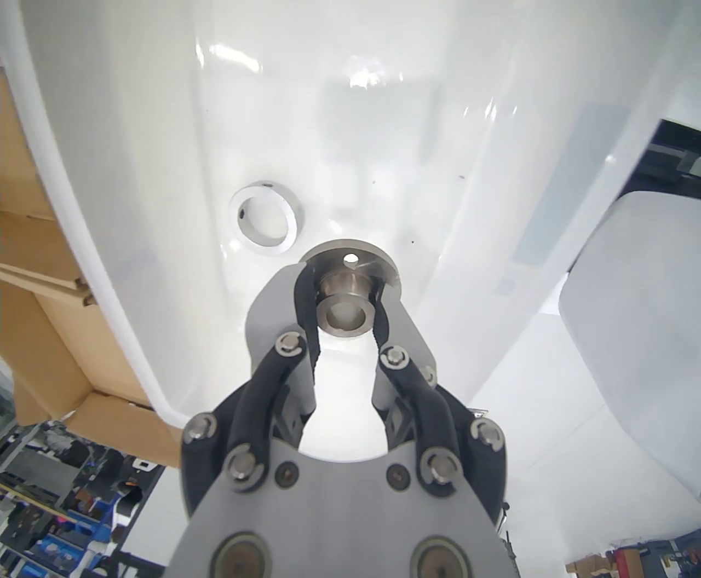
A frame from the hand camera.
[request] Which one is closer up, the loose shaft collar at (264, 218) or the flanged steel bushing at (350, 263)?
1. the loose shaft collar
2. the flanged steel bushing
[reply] 2
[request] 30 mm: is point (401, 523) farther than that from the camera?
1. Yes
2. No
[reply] 1
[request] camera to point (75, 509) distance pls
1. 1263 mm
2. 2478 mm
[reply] 2
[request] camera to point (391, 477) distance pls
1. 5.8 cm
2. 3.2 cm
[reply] 1
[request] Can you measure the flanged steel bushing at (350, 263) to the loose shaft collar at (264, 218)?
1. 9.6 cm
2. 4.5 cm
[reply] 1
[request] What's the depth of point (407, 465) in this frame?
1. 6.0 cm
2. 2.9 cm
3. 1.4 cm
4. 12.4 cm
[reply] 1
